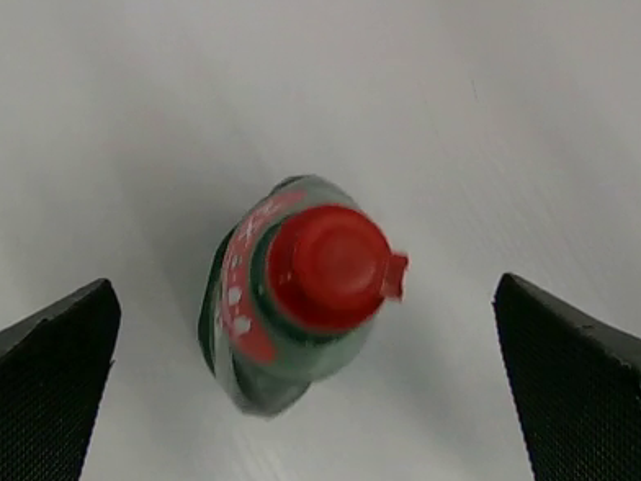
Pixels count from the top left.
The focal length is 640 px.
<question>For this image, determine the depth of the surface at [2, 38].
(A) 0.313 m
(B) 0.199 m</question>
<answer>(A)</answer>
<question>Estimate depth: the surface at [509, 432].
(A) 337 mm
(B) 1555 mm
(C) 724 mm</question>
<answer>(A)</answer>
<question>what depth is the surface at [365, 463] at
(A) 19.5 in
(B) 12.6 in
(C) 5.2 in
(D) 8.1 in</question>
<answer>(B)</answer>
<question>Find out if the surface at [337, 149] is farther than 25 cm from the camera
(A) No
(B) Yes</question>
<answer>(B)</answer>
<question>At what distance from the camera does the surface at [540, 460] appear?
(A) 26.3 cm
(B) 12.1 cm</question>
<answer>(B)</answer>
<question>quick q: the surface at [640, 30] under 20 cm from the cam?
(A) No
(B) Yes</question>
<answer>(A)</answer>
